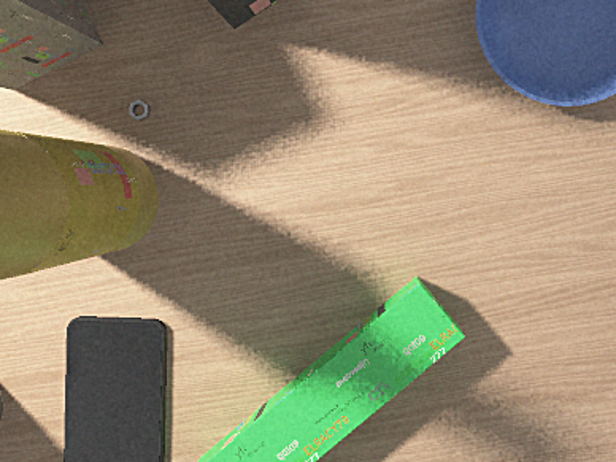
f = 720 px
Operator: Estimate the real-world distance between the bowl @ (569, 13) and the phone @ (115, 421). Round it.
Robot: 42 cm
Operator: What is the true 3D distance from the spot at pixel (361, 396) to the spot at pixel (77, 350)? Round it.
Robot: 20 cm
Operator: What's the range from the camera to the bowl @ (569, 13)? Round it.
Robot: 47 cm
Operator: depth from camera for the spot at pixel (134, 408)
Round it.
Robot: 52 cm
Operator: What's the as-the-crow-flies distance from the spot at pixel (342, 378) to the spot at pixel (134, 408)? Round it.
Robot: 15 cm
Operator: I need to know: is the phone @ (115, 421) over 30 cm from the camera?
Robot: yes
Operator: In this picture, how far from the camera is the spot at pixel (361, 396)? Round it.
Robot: 47 cm
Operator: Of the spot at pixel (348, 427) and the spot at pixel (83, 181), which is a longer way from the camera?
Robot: the spot at pixel (348, 427)
